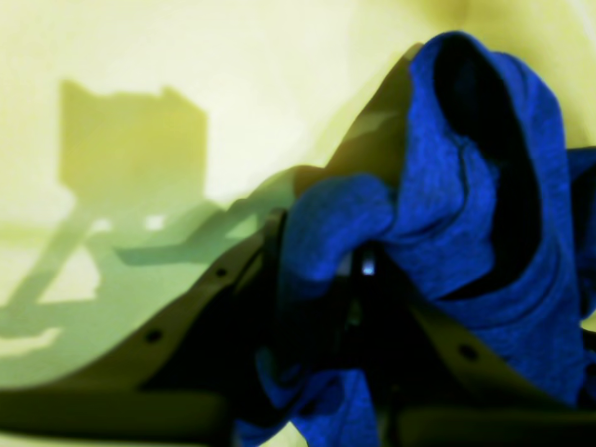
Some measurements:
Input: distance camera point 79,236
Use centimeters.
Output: 13.7 cm
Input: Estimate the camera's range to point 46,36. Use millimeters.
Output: 105 mm
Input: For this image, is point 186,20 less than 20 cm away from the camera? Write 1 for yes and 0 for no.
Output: 1
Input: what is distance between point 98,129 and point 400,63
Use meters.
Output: 0.116 m
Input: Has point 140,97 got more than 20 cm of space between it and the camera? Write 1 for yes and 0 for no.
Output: 0
